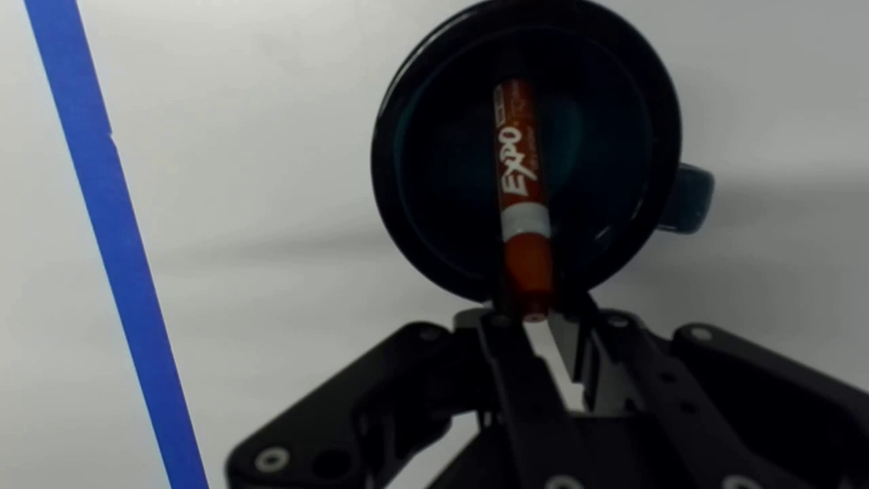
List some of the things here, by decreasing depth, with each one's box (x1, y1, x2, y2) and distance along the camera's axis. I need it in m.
- blue tape strip: [24, 0, 208, 489], 0.234 m
- dark blue mug: [371, 0, 714, 301], 0.194 m

